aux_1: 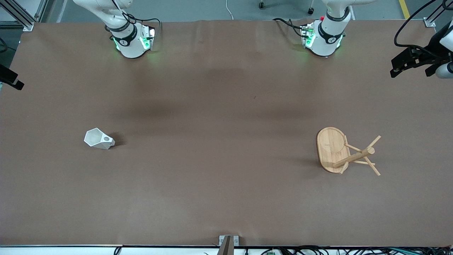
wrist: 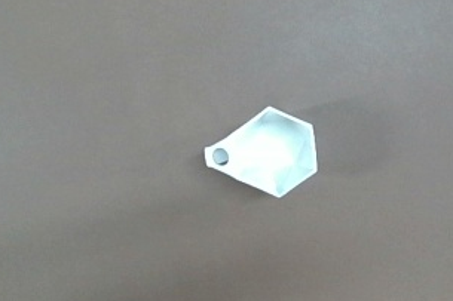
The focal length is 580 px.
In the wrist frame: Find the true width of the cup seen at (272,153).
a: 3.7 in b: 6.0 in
a
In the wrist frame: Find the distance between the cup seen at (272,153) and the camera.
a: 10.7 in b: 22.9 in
b
